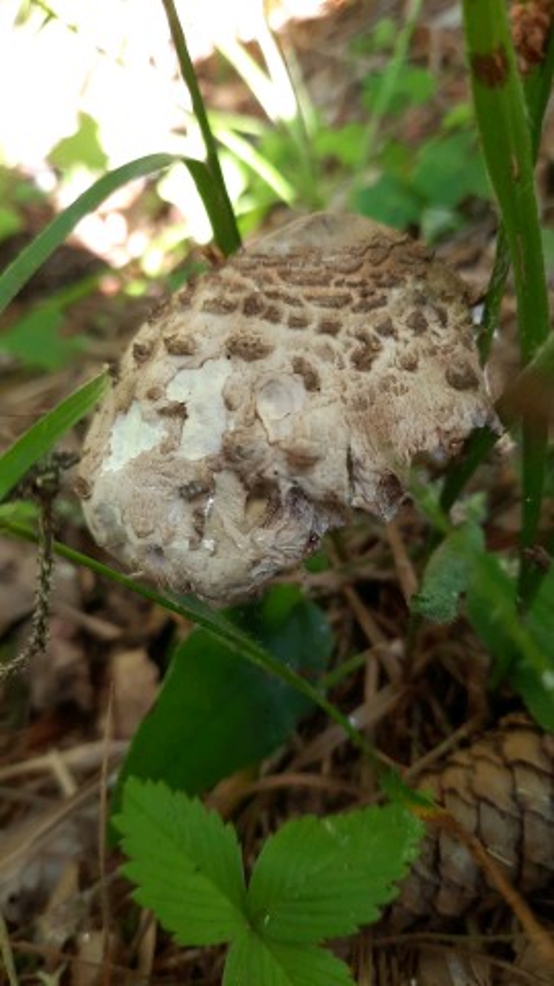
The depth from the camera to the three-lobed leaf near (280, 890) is 26.4 cm.
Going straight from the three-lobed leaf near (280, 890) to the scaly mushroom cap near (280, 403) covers 8.8 cm.
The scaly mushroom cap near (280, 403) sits 26.4 cm from the camera.
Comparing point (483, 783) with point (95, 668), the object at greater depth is point (95, 668).
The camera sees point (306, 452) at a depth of 26.0 cm.
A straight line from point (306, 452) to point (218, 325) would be 3.2 cm long.
